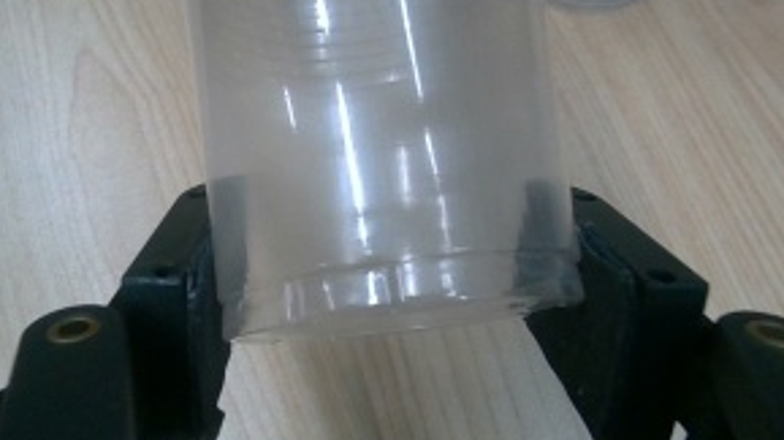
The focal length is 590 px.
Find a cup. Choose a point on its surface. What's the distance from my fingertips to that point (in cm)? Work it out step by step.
Where the fingertips would meet: at (371, 232), depth ≈ 11.2 cm
Cup: at (392, 215), depth ≈ 6.8 cm
Ahead = object depth - fingertip depth = 6.8 - 11.2 = -4.4 cm
Right of the fingertips ≈ -0.1 cm
Down from the fingertips ≈ -0.4 cm
Distance = √(ahead² + right² + down²) = √((-4.4)² + (-0.1)² + (-0.4)²) = 4.4 cm
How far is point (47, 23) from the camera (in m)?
0.19
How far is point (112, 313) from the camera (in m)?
0.07
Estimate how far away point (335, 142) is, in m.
0.07
